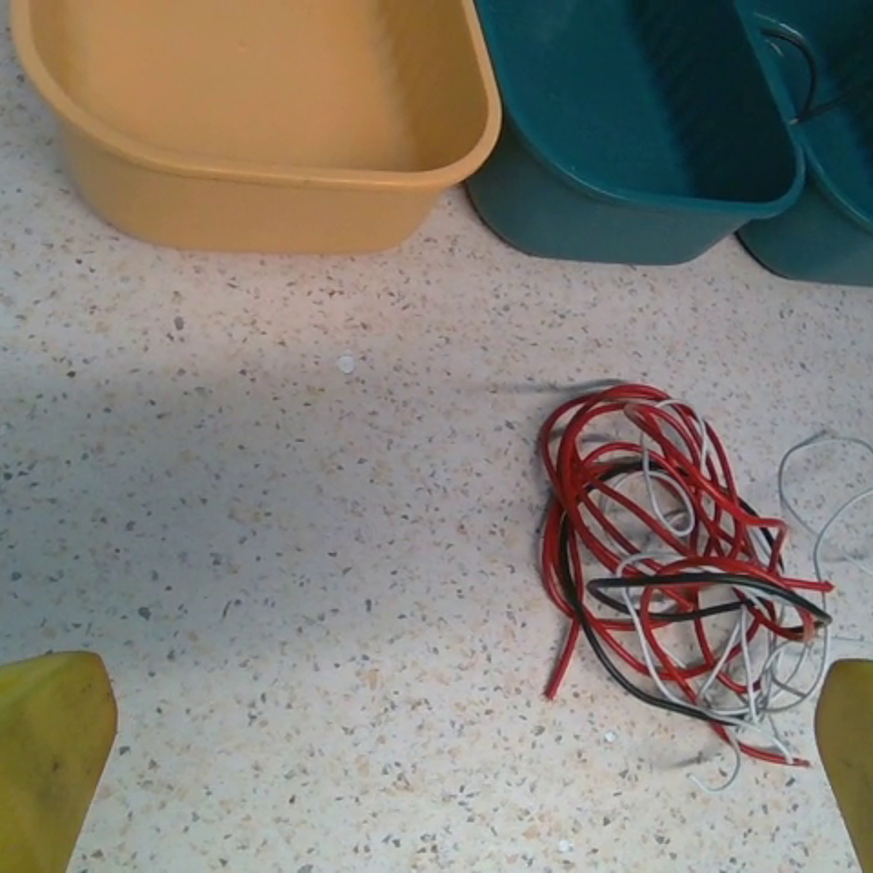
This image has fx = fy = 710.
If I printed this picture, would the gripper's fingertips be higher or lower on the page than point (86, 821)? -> higher
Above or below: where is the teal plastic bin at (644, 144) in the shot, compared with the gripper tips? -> above
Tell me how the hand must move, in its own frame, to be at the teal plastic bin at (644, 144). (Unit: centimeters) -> 10.0cm to the right, then 3.9cm up, then 36.2cm forward
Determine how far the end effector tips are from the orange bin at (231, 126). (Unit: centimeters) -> 28.1cm
